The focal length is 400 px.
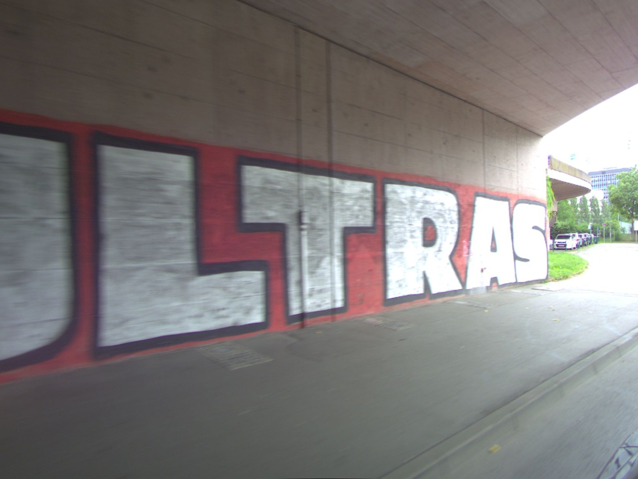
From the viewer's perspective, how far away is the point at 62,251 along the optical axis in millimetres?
4173

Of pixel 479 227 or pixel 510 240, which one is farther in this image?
pixel 510 240

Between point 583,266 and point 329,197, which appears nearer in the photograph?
point 329,197

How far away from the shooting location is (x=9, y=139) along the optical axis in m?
3.90

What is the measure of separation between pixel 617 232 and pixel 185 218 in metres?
92.5

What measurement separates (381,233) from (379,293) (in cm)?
106

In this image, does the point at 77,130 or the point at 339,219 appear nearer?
the point at 77,130

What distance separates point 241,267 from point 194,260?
2.12ft

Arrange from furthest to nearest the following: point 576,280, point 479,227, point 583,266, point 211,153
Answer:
point 583,266 → point 576,280 → point 479,227 → point 211,153

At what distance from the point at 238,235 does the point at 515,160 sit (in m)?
8.77

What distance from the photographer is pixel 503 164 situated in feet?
34.2

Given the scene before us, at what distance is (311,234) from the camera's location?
246 inches

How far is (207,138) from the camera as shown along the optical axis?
520 centimetres

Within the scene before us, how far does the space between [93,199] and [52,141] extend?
67cm

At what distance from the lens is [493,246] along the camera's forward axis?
32.7 feet

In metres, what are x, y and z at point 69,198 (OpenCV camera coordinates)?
(-2.60, -0.41, 4.20)

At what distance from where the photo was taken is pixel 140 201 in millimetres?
4655

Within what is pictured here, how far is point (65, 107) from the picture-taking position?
4.21 m

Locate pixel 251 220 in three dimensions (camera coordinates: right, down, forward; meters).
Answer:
(-0.95, -0.26, 5.61)

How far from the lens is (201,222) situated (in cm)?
515

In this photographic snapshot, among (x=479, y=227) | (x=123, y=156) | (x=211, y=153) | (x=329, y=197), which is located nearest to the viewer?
(x=123, y=156)

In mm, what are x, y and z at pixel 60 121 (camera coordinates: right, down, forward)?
(-2683, -1179, 4151)

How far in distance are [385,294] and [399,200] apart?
1.77 meters
